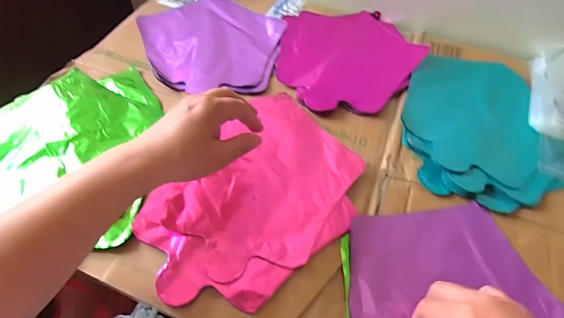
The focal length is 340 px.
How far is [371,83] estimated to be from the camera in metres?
0.511

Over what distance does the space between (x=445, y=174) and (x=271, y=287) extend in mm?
252

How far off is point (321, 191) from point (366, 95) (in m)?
0.180

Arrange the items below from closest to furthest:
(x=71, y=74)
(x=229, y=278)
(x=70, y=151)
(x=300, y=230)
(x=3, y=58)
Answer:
(x=229, y=278), (x=300, y=230), (x=70, y=151), (x=71, y=74), (x=3, y=58)

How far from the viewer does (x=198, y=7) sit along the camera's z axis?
1.996 ft

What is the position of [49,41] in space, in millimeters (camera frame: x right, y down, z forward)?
(-767, -384, 1080)

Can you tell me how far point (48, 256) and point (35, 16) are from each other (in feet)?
3.564

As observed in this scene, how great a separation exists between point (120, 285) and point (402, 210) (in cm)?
31.8

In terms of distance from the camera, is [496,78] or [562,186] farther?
[496,78]

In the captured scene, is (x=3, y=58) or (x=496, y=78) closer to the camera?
(x=496, y=78)

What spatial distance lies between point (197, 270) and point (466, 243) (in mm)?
289

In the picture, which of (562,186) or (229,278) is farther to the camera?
(562,186)

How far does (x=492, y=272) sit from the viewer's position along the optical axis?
36.2 cm

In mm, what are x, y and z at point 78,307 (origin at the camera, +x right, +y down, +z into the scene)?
(-435, 317, 684)

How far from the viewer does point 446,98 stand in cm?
50.8

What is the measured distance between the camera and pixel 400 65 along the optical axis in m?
0.531

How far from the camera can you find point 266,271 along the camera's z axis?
0.338m

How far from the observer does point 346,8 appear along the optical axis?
793mm

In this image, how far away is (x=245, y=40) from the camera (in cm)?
55.6

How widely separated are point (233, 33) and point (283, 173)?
28.6 cm

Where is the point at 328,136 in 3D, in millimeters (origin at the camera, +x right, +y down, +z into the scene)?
(60, -29, 447)

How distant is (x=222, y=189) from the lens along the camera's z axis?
15.11 inches

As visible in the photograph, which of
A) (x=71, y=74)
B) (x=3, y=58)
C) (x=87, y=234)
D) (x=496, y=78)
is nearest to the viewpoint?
(x=87, y=234)
